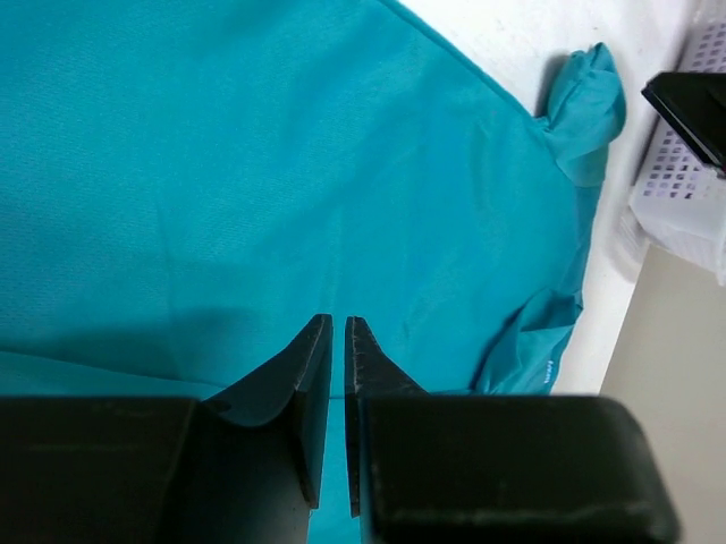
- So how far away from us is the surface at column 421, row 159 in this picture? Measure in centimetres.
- 24 centimetres
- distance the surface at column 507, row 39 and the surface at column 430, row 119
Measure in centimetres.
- 9 centimetres
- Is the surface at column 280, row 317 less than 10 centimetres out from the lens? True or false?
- False
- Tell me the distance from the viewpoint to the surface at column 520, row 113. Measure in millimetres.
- 296 millimetres
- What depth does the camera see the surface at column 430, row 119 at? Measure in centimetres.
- 24 centimetres
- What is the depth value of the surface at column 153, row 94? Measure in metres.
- 0.14 metres
